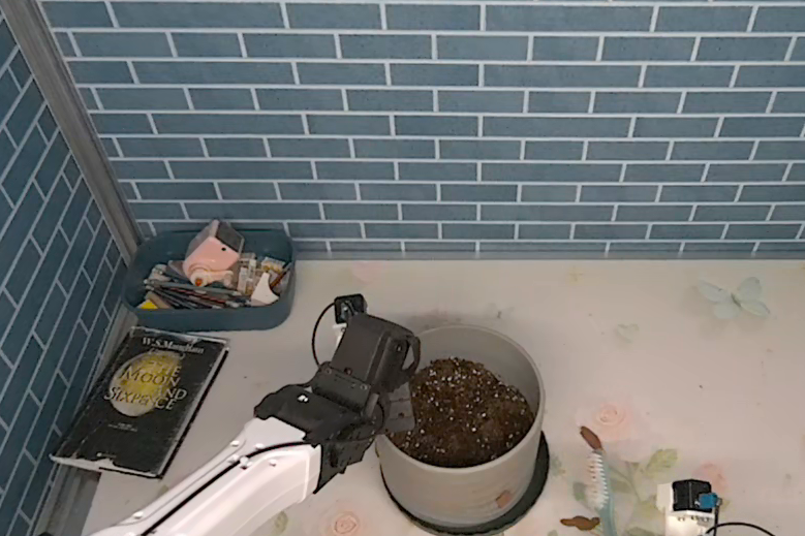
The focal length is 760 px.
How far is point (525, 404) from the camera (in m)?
0.938
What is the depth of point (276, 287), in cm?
115.5
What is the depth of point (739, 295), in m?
1.191
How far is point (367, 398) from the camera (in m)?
0.661
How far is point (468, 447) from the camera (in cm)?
90.1
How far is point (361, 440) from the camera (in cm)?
64.6
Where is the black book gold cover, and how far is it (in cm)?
(130, 421), 101.2 cm
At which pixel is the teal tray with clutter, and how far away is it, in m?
(212, 277), 1.129 m
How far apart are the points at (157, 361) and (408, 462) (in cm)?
47.6
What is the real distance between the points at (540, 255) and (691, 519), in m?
0.632
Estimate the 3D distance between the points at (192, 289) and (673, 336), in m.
0.723
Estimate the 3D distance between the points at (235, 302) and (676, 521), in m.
0.699
